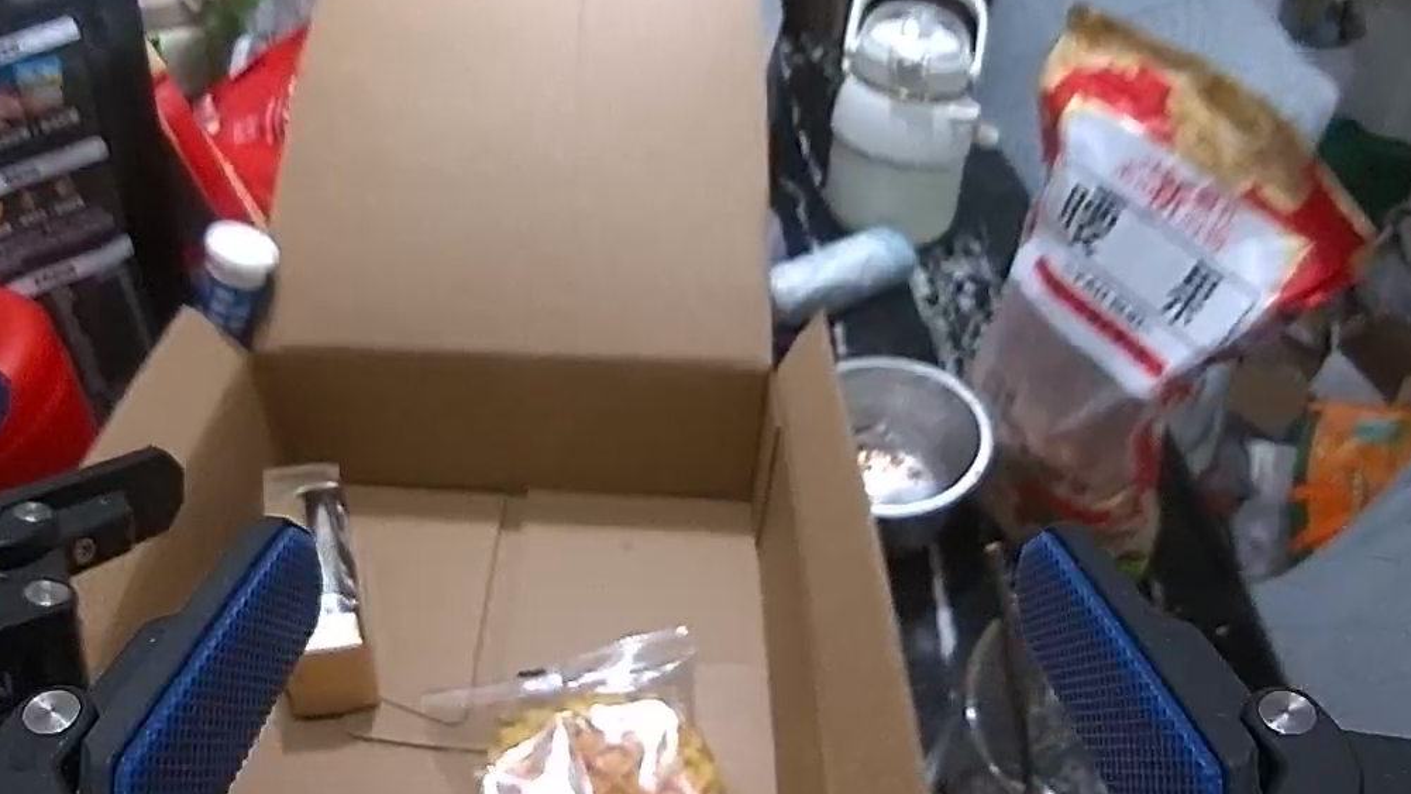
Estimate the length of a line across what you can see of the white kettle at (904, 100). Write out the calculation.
True size ≈ 9.4 cm
Opposite edges: (840, 91), (978, 111)
Size in the image = √((978 − 840)² + (111 − 91)²) = 139 px
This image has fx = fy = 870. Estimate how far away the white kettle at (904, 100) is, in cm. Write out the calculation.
Depth = focal length × true size ÷ size in the image = 870 × 9.4 ÷ 139 = 58.8 cm
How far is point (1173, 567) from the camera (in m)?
0.371
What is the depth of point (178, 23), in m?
0.592
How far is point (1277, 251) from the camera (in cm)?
27.0
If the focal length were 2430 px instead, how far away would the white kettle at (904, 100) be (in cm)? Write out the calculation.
Depth = focal length × true size ÷ size in the image = 2430 × 9.4 ÷ 139 = 164.3 cm
